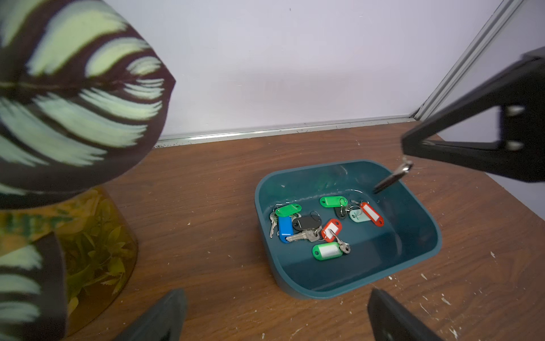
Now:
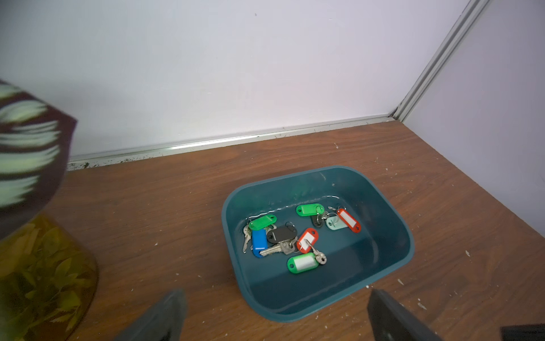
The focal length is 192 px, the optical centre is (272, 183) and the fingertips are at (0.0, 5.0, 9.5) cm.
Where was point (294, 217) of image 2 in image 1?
[318, 207]
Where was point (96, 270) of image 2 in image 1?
[136, 243]
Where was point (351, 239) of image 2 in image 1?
[375, 232]
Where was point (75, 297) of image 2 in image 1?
[121, 264]
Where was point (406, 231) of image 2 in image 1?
[434, 226]
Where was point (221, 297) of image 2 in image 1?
[250, 277]
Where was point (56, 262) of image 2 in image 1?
[108, 230]
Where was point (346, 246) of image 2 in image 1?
[369, 238]
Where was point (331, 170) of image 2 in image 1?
[357, 163]
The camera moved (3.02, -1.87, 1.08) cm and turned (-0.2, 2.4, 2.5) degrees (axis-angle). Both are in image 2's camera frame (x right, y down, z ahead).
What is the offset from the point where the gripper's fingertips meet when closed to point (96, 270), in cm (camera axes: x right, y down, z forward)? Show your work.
Same point in image 1: (136, 243)
Lens distortion: small
Corrected for the turn = (136, 243) rotated by (0.2, -2.4, -2.5) degrees = (127, 250)
Disparity in x = 127 − 96 = 31 px
Pixels from centre = 127 − 272 = -145 px
Depth = (focal length × move right − pixels from centre × move ahead) ÷ disparity = (192 × 3.02 − (-145) × 1.08) ÷ 31 = (579.84 − (-156.6)) ÷ 31 = 736.44 ÷ 31 = 23.8 cm
Right of the camera ≈ -22.0 cm
Down from the camera ≈ 10.1 cm
From the fingertips = (right, down, depth) − fingertips = (-22.0, 10.1, 23.8) − (0.0, 5.0, 9.5) = (-22.0, 5.1, 14.3) cm
Is that point where the fingertips would close? no
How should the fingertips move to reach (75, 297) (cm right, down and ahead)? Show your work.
Same point in image 1: (121, 264)
Lens distortion: small
Corrected for the turn = (121, 264) rotated by (0.2, -2.4, -2.5) degrees = (112, 273)
Disparity in x = 112 − 75 = 37 px
Pixels from centre = 112 − 272 = -160 px
Depth = (focal length × move right − pixels from centre × move ahead) ÷ disparity = (192 × 3.02 − (-160) × 1.08) ÷ 37 = (579.84 − (-172.8)) ÷ 37 = 752.64 ÷ 37 = 20.3 cm
Right of the camera ≈ -21.1 cm
Down from the camera ≈ 11.3 cm
From the fingertips = (right, down, depth) − fingertips = (-21.1, 11.3, 20.3) − (0.0, 5.0, 9.5) = (-21.1, 6.3, 10.8) cm
Is that point where the fingertips would close? no
